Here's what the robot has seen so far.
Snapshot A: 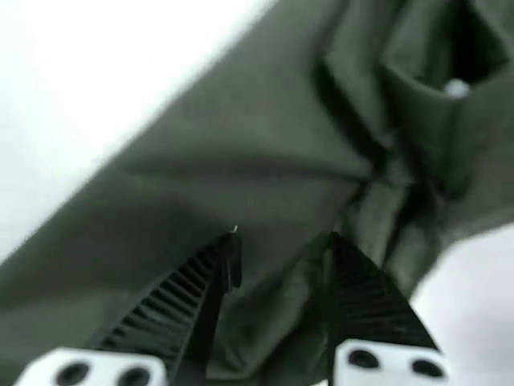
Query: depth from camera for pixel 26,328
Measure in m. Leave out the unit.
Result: 0.134
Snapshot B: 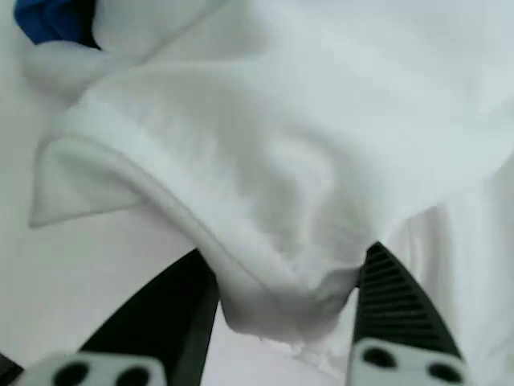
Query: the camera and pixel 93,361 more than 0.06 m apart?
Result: Yes.
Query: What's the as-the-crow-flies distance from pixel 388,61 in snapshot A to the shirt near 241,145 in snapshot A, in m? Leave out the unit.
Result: 0.051
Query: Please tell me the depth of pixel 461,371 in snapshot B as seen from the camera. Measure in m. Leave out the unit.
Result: 0.086
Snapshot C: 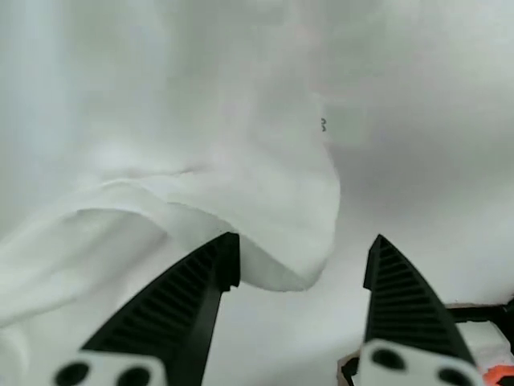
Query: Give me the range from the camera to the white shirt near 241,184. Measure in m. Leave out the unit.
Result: 0.156
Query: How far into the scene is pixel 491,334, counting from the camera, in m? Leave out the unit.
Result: 0.221
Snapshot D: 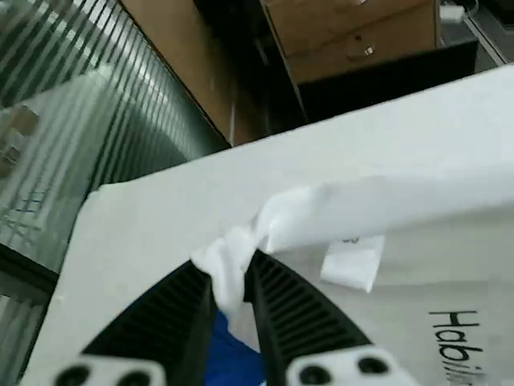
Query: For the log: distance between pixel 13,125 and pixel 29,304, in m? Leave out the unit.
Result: 0.379
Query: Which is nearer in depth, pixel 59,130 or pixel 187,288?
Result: pixel 187,288
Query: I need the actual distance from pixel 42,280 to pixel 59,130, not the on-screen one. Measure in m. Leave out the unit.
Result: 0.377
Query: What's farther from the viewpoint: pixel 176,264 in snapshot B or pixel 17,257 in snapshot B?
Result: pixel 17,257 in snapshot B
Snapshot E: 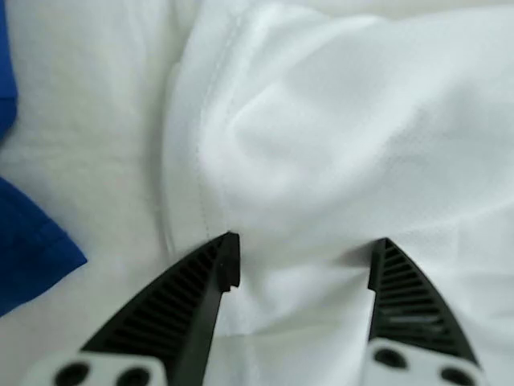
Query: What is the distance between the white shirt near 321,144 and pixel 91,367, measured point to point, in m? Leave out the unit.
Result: 0.085
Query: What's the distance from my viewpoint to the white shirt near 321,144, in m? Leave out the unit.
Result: 0.116
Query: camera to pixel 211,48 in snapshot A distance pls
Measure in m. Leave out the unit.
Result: 0.110
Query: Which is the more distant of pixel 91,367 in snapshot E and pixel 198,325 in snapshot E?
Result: pixel 198,325 in snapshot E
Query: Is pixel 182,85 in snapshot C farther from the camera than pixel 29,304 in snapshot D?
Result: No.
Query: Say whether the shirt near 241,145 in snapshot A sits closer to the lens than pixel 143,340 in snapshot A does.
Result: No.
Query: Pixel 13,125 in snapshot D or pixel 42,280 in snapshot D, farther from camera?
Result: pixel 13,125 in snapshot D
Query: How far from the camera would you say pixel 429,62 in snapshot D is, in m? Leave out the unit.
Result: 1.145
